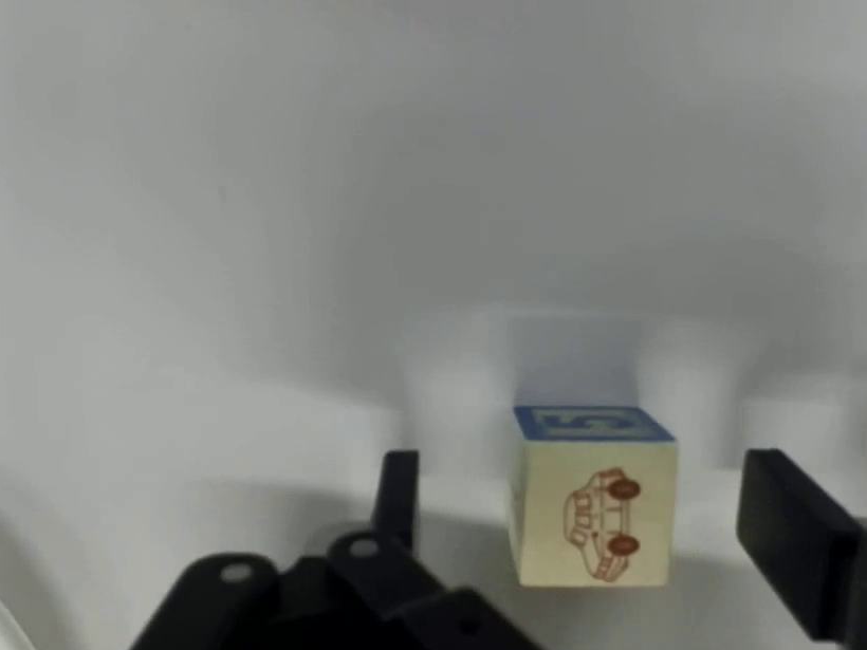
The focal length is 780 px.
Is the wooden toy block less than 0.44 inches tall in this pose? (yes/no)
No.
